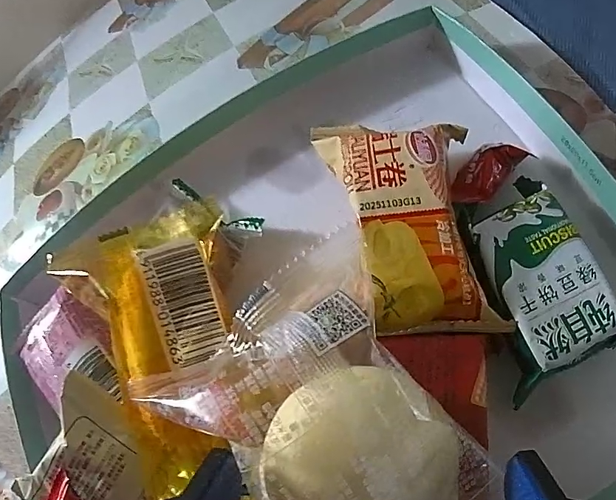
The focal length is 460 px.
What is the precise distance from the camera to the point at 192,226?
174 millimetres

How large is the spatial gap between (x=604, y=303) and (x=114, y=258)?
0.599ft

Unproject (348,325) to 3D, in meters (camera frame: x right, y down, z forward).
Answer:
(0.011, 0.020, 0.120)

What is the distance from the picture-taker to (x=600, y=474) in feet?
0.440

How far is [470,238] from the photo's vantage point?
0.533 feet

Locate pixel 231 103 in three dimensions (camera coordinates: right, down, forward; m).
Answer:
(-0.040, -0.075, 0.221)

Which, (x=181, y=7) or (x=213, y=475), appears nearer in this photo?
(x=213, y=475)

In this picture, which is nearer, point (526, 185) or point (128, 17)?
point (526, 185)

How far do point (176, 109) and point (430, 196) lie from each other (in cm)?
18.8

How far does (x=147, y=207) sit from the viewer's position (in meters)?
0.241

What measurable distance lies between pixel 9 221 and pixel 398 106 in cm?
28.7

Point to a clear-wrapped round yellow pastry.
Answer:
[360, 471]

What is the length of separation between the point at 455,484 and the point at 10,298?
0.844 feet

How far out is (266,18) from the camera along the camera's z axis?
0.285m

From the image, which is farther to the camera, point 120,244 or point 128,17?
point 128,17

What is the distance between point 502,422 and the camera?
0.506 feet

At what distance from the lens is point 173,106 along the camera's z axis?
0.276m

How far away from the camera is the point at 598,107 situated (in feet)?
0.643
